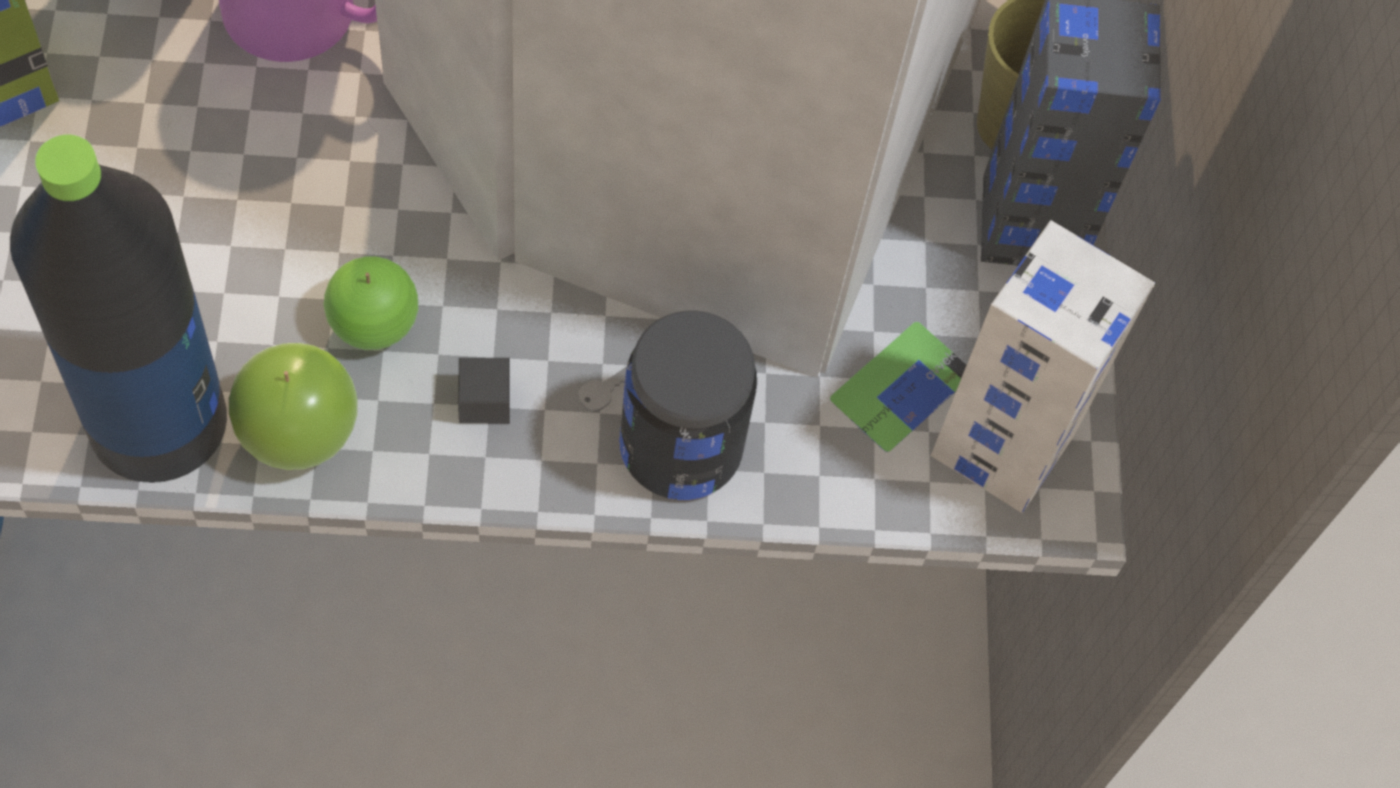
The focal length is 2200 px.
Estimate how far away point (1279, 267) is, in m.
1.378
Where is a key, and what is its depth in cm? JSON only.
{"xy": [600, 391], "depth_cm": 142.6}
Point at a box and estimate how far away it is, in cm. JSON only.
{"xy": [1071, 123], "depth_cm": 133.5}
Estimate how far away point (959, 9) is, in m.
1.373
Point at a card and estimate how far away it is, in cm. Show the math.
Position in the image: (900, 386)
Edges: (875, 357), (928, 416)
Size in pixels = √((928 - 875)² + (416 - 357)²) = 79 px
Actual size ≈ 5.4 cm
Distance from the camera = focal length · actual size / size in pixels = 2200 · 5.4 / 79 = 150.4 cm
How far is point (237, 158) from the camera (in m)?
1.488
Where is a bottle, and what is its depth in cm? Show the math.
Position in the image: (119, 314)
Edges: (45, 337), (189, 276)
Size in pixels = √((189 - 45)² + (337 - 276)²) = 156 px
Actual size ≈ 8.6 cm
Distance from the camera = focal length · actual size / size in pixels = 2200 · 8.6 / 156 = 121.3 cm
